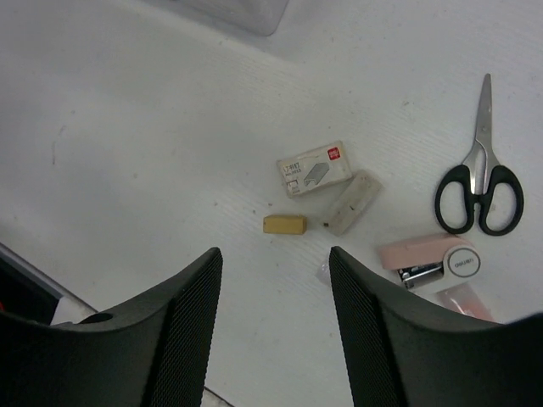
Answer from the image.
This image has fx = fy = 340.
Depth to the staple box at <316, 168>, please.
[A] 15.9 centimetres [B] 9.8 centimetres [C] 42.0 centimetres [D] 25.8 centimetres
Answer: [D]
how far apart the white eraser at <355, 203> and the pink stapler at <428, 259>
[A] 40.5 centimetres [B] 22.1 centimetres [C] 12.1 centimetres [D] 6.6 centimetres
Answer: [D]
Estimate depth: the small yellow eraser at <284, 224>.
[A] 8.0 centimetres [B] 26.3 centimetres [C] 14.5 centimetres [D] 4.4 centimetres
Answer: [B]
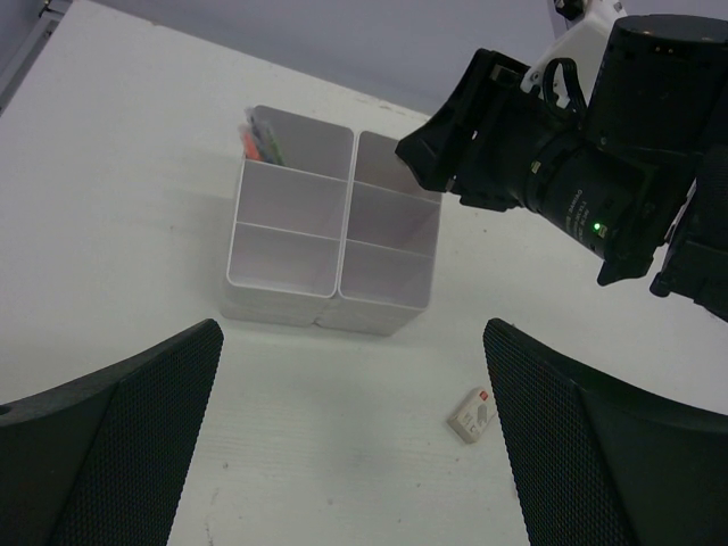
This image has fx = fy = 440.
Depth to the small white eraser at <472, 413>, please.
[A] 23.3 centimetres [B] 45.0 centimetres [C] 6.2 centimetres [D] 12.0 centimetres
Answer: [B]
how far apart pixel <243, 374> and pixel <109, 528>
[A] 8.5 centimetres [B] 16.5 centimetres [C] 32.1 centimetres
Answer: [C]
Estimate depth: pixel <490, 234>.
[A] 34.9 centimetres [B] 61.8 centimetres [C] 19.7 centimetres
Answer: [B]
